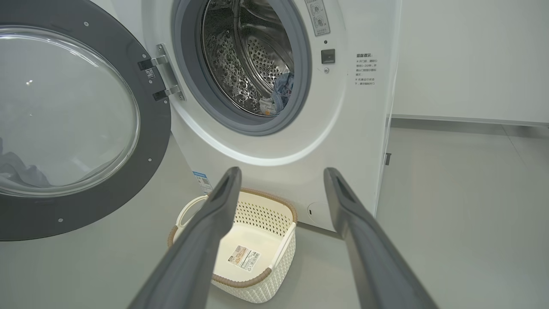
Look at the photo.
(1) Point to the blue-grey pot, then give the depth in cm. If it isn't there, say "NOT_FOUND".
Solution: NOT_FOUND
